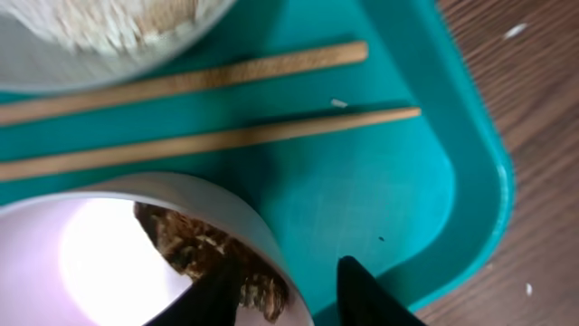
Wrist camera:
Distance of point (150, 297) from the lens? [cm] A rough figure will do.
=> 13cm
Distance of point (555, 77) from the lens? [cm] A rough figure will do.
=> 12cm
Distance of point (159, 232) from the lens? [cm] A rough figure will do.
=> 10cm
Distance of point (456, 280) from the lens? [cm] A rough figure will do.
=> 13cm
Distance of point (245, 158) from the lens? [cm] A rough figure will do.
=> 12cm
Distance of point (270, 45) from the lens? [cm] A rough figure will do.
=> 11cm
